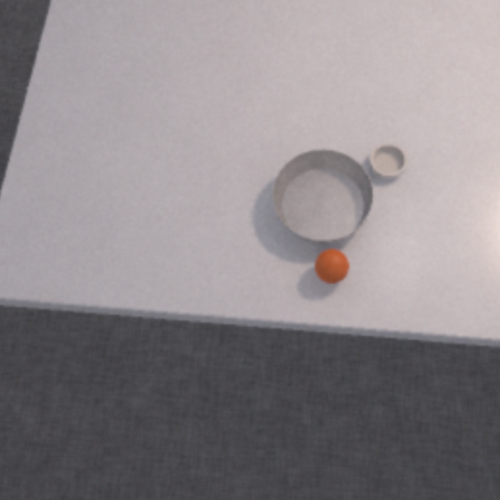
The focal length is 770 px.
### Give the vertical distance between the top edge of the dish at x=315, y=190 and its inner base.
3.2 cm

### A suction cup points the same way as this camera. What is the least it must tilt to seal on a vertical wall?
67 degrees

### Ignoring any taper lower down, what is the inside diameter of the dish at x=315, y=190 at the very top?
12.6 cm

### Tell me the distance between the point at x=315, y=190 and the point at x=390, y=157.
11.2 cm

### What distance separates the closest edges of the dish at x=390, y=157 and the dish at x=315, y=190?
1.8 cm

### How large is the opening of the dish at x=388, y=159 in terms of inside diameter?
4.2 cm

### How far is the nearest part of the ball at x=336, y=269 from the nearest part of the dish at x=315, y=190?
1.0 cm

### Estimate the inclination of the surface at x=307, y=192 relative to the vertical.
90 degrees

